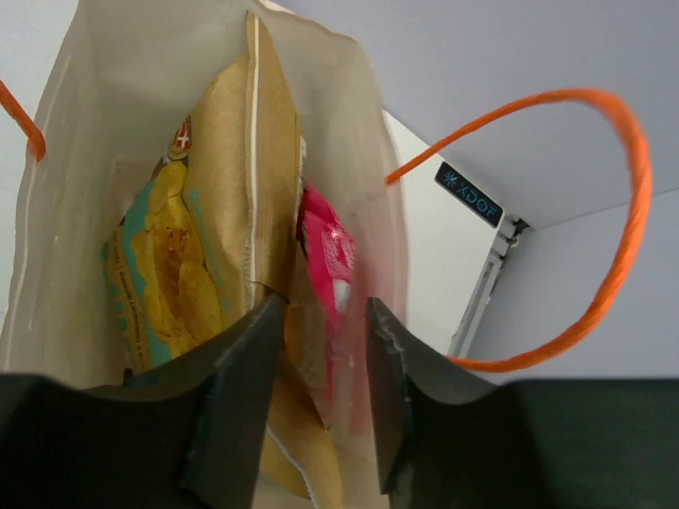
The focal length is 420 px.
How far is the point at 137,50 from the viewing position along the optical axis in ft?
0.58

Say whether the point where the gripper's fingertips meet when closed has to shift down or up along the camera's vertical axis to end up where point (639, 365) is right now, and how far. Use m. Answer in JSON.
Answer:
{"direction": "down", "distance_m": 0.073}

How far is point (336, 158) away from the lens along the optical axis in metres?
0.23

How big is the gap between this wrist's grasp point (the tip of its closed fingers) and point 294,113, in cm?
11.4

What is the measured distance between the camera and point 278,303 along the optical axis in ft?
0.47

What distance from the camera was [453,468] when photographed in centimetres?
4.9

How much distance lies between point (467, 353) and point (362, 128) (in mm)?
398

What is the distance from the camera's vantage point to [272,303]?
0.445 feet

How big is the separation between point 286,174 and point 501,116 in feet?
1.13

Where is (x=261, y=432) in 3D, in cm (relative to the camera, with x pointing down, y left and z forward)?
(4.7, 2.1, 11.3)

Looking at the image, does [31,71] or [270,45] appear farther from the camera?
[31,71]

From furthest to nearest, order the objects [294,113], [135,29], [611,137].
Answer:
[611,137] → [294,113] → [135,29]

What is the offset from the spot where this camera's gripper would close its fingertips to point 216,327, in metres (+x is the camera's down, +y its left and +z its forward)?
(0.016, 0.054, 0.054)

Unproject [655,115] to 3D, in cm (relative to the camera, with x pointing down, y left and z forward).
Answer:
(-13.4, -28.9, 37.7)

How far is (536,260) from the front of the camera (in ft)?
1.79

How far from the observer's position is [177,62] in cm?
19.0

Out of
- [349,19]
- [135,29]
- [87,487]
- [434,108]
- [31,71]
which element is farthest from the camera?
[434,108]

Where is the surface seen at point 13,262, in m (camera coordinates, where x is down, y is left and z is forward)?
(0.001, 0.273, 0.343)

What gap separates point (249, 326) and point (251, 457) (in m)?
0.03

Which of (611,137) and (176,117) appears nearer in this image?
(176,117)

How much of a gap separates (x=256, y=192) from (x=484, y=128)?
38.8cm

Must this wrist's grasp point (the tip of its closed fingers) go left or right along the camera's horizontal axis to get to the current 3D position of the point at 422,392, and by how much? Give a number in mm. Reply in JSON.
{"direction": "right", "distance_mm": 20}

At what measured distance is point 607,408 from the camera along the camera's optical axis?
0.104 ft

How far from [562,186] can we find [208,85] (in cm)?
44.2

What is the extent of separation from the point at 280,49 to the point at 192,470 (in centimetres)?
19.2

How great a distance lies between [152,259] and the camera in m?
0.23

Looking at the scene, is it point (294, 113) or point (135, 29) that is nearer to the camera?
point (135, 29)
